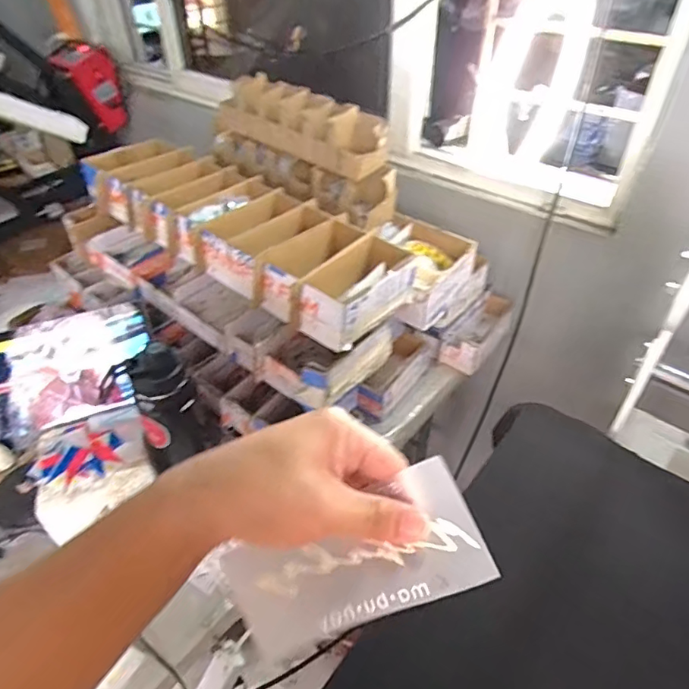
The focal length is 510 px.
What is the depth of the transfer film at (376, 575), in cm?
29.0
